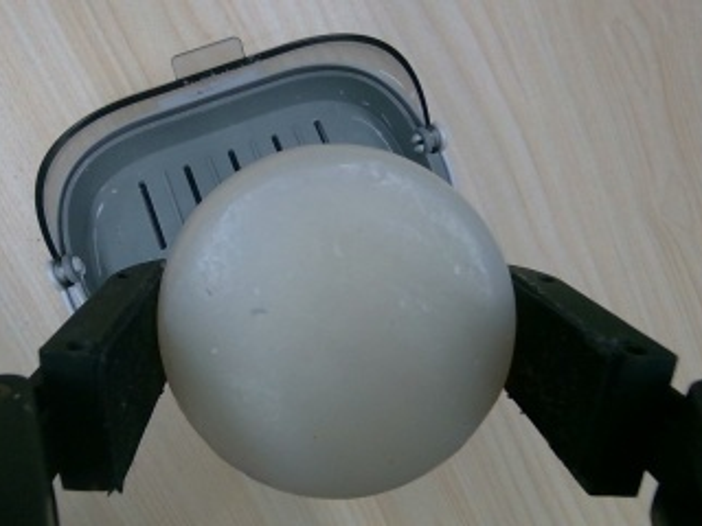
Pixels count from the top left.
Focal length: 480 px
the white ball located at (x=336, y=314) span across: 6.0 cm
